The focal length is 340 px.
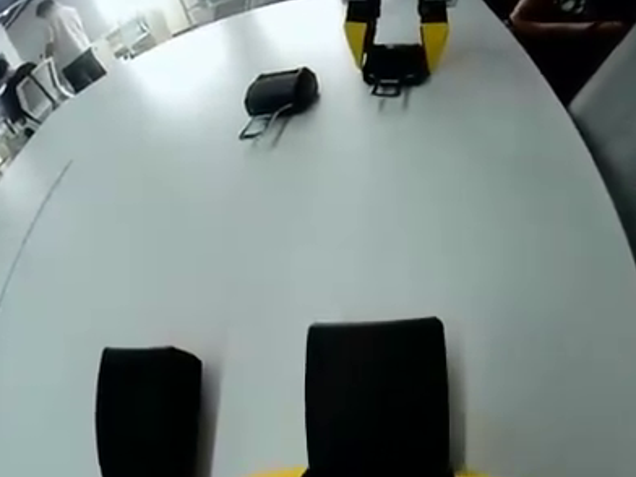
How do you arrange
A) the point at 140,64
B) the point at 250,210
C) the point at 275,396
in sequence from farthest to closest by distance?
the point at 140,64 > the point at 250,210 > the point at 275,396

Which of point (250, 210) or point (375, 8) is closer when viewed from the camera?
point (250, 210)

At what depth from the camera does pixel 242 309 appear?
0.569 feet

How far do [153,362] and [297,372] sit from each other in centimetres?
6.8

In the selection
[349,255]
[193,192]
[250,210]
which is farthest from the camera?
[193,192]

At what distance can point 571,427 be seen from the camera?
0.328 feet

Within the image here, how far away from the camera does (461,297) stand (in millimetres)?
149

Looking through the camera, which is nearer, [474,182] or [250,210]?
[474,182]

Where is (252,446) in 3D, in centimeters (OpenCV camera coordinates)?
(-3.3, 9.1, 13.1)

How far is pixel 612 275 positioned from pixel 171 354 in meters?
0.228

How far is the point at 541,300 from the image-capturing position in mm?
137

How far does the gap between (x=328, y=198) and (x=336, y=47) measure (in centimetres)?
23.3

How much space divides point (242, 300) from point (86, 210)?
22.7cm

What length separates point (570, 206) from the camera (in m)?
0.164

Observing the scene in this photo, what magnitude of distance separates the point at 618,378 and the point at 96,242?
36.3 cm

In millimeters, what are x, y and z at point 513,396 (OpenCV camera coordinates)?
(82, 65, 116)

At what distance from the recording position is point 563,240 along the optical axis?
0.152 metres

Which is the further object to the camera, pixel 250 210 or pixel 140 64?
pixel 140 64

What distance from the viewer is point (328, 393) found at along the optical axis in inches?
4.00

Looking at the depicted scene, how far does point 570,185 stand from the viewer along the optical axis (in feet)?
0.567

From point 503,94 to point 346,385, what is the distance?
26.0 centimetres

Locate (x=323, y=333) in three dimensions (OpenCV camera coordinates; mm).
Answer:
(2, 32, 112)

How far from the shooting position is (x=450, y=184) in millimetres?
190
